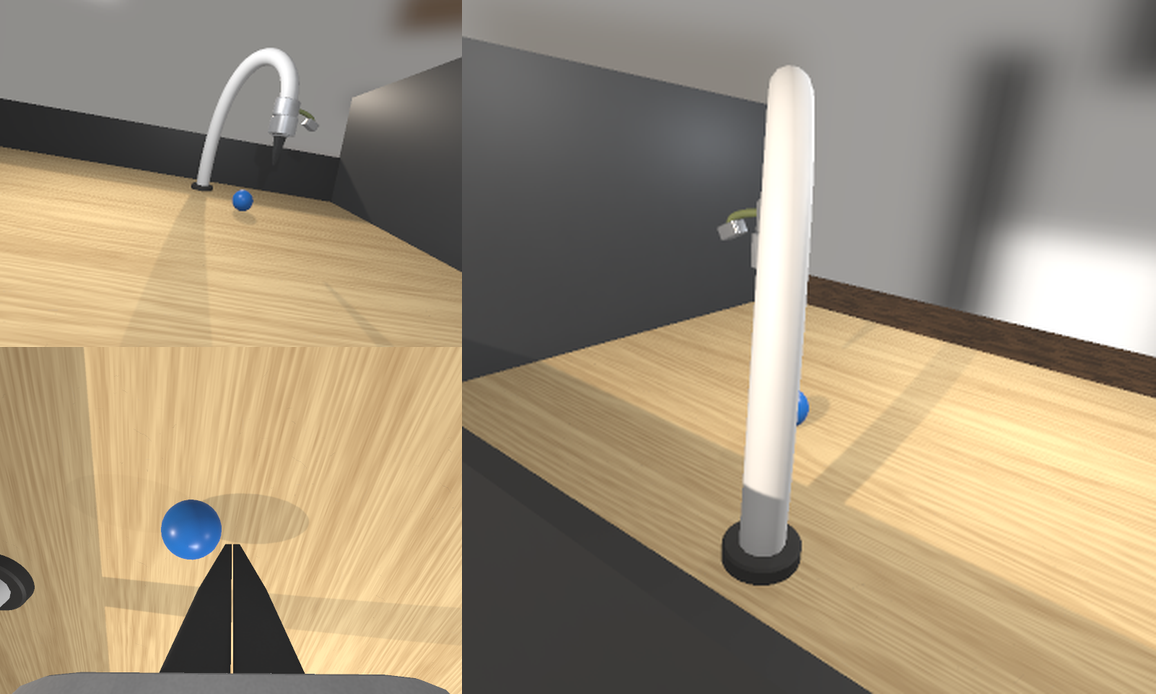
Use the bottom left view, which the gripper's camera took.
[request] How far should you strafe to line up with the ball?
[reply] left by 41 mm
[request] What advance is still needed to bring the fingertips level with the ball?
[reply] 101 mm
